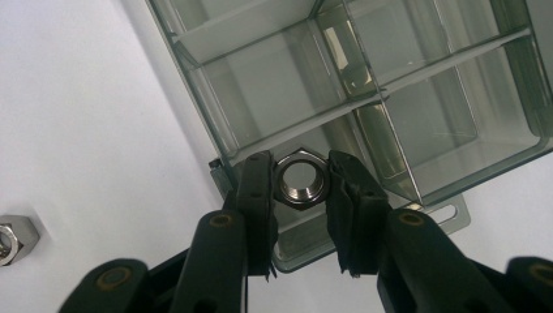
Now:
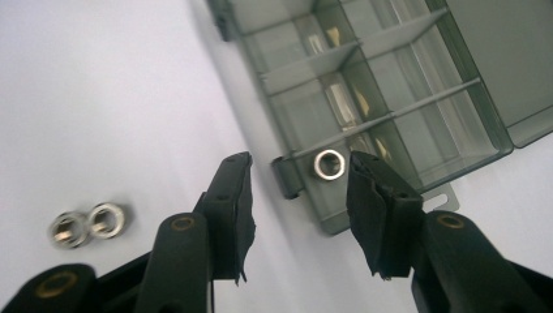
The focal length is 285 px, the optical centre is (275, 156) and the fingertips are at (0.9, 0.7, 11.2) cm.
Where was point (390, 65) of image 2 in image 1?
[393, 4]
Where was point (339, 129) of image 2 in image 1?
[314, 109]
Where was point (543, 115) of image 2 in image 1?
out of view
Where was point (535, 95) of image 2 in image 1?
out of view
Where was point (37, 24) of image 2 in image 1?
out of view
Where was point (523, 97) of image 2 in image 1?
out of view
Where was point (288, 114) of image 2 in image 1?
[239, 86]
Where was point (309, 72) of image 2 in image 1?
[265, 23]
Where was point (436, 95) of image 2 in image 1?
[454, 59]
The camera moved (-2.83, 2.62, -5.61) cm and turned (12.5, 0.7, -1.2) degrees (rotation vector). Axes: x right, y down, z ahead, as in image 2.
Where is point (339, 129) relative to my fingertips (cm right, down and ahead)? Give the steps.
Match in image 1: (314, 109)
Lens distortion: small
With the camera's turn undone = (314, 109) rotated by (-12.5, -0.7, 1.2) degrees = (310, 172)
Parallax in y = 172 - 129 = 43 px
Pixels from centre = 172 - 156 = 16 px
Depth = (focal length × move down - pixels from centre × move ahead) / parallax = (285 × 2.62 - 16 × (-5.61)) / 43 = (746.7 - (-89.76)) / 43 = 836.46 / 43 = 19.5 cm
Right of the camera = (x - centre x) × depth / focal length = (339 - 275) × 19.5 / 285 = 4.4 cm
Down from the camera = (y - centre y) × depth / focal length = (129 - 156) × 19.5 / 285 = -1.8 cm
From the fingertips = (right, down, depth) - fingertips = (4.4, -1.8, 19.5) - (0.9, 0.7, 11.2) = (3.5, -2.5, 8.3) cm
Between the fingers? no
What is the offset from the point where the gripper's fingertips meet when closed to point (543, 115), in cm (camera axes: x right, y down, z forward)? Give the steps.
Match in image 1: out of view, so can't triangulate
Depth by eye ≈ 21.3 cm
Right of the camera ≈ 20.2 cm
Down from the camera ≈ -3.1 cm
From the fingertips = (right, down, depth) - fingertips = (20.2, -3.1, 21.3) - (0.9, 0.7, 11.2) = (19.3, -3.8, 10.1) cm
Between the fingers? no
